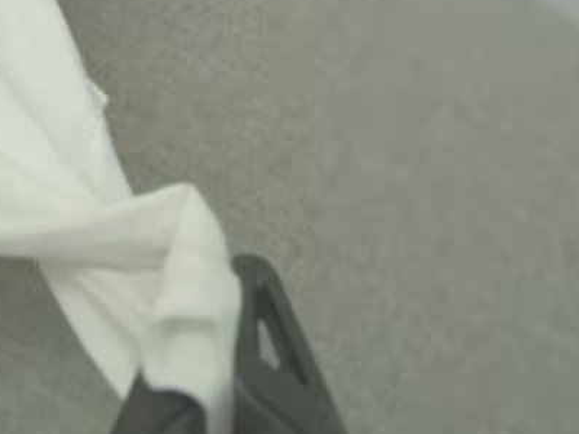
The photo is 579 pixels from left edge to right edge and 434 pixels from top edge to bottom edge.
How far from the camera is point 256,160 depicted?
0.227 m

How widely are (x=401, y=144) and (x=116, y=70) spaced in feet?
0.335

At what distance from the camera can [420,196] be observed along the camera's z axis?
248mm

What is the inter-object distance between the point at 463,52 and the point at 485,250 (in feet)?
0.301

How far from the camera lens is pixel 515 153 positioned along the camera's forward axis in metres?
0.280

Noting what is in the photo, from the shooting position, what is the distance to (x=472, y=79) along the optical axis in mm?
292

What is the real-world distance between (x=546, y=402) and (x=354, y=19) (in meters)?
0.154

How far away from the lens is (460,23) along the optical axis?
0.308 metres

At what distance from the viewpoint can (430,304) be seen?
229 millimetres

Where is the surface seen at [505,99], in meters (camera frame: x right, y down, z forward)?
(0.086, -0.047, 0.294)

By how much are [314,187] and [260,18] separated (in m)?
0.071

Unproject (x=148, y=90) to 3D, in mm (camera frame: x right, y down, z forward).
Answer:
(-44, -40, 222)

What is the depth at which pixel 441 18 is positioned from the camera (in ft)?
1.000

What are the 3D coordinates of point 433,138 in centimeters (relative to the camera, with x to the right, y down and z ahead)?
(5.2, -2.8, 26.5)

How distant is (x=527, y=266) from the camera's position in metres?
0.254

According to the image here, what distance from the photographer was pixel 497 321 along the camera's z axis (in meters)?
0.238
